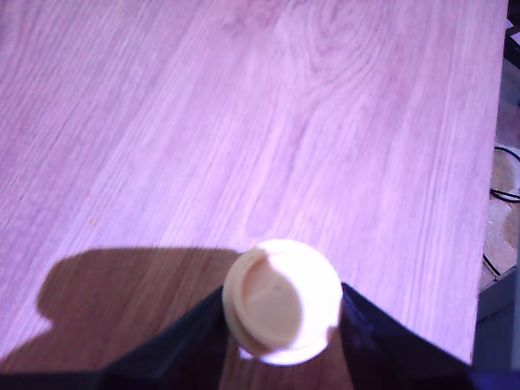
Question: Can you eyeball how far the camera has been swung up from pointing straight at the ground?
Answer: 26°

